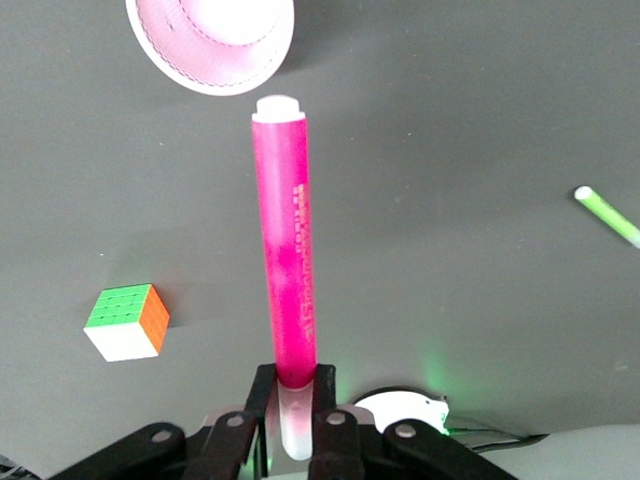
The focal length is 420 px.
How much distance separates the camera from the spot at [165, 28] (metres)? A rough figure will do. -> 0.26
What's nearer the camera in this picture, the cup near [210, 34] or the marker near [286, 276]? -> marker
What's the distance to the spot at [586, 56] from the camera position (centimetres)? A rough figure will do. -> 35
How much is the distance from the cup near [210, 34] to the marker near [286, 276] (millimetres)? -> 257
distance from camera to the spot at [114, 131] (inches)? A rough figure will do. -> 14
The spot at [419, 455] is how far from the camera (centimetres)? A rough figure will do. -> 10
